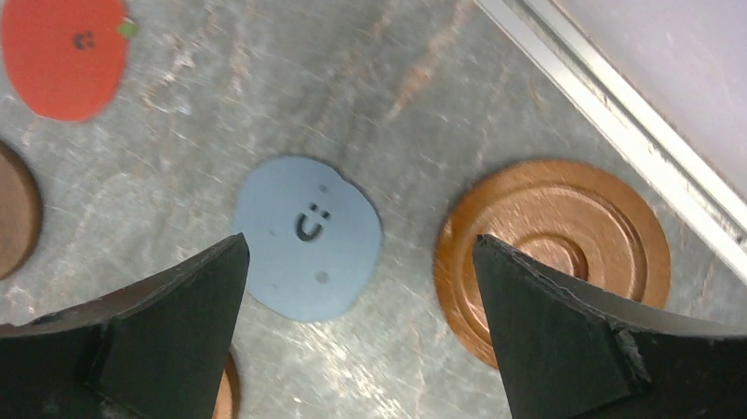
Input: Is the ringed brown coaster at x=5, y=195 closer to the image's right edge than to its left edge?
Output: no
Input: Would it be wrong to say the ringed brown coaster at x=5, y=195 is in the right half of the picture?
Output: yes
